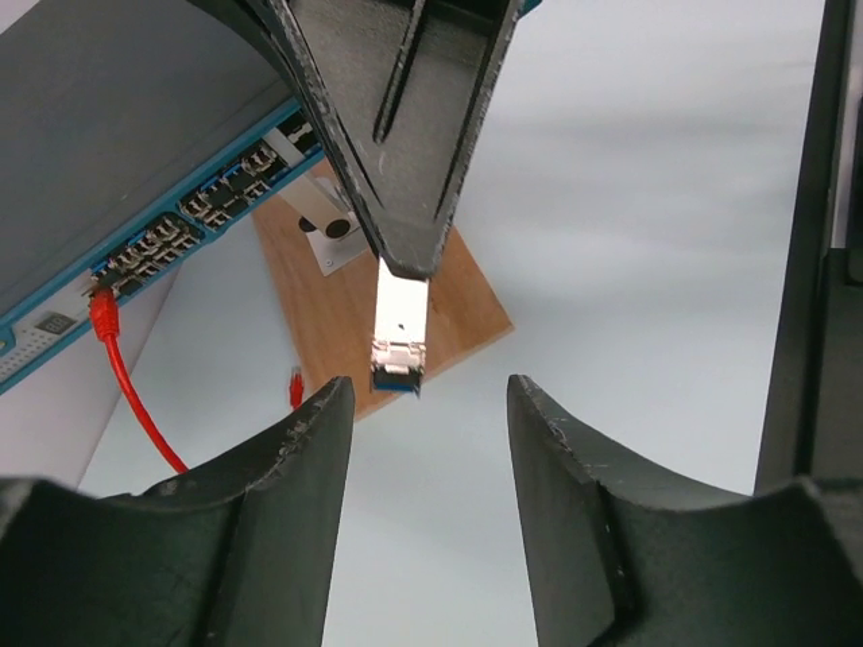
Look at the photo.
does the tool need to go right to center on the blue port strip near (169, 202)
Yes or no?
No
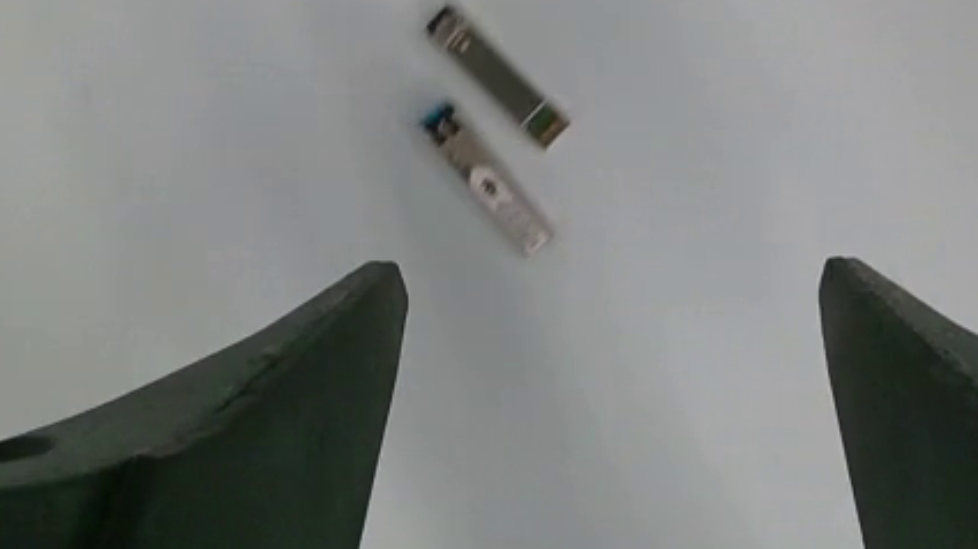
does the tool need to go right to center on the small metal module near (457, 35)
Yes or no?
No
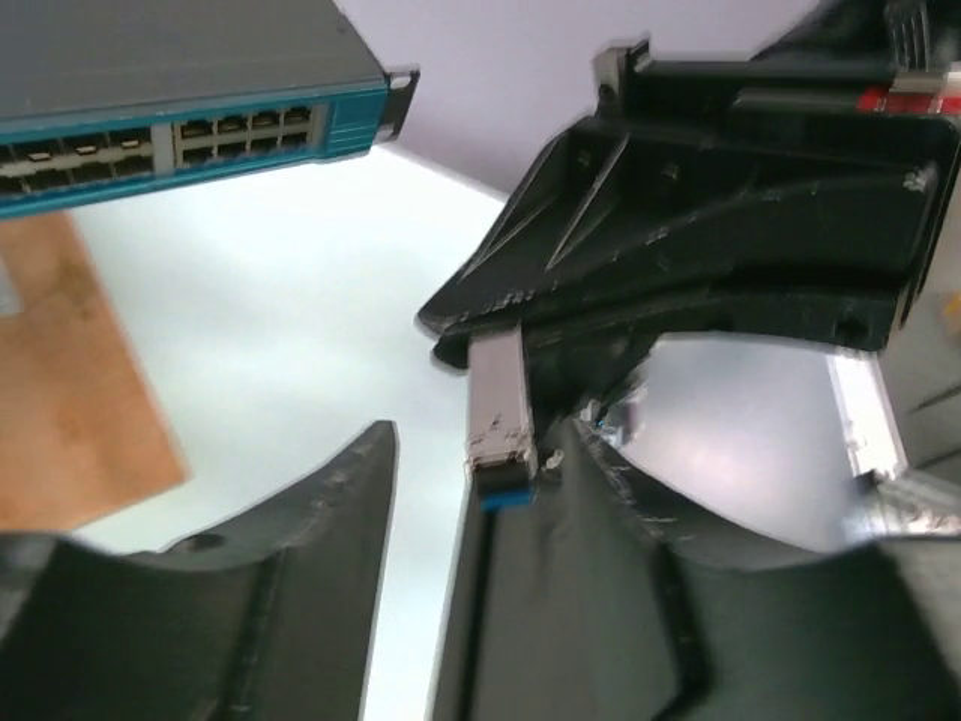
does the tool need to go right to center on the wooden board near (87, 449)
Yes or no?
No
